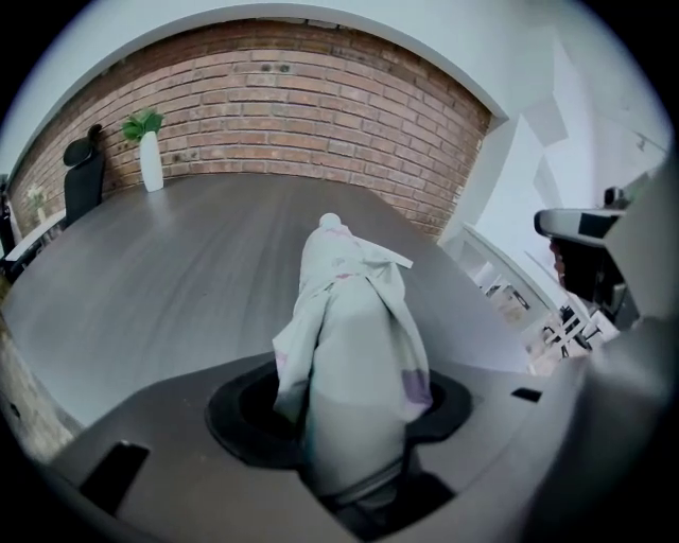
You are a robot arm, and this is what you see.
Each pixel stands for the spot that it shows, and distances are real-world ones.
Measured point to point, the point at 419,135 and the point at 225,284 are 36.5 inches apart.
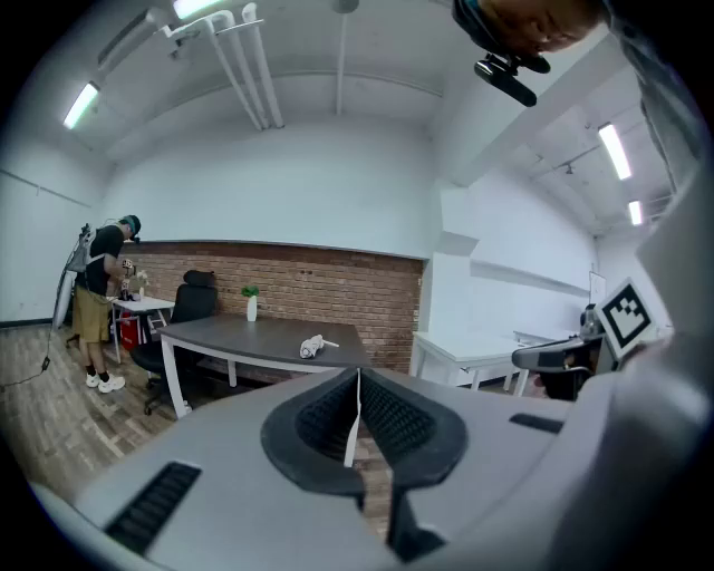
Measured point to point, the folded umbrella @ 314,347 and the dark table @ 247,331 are 21.3 inches apart.
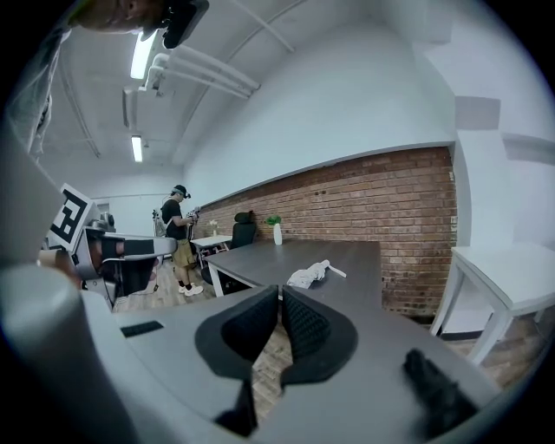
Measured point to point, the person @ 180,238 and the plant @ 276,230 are 53.3 inches apart.
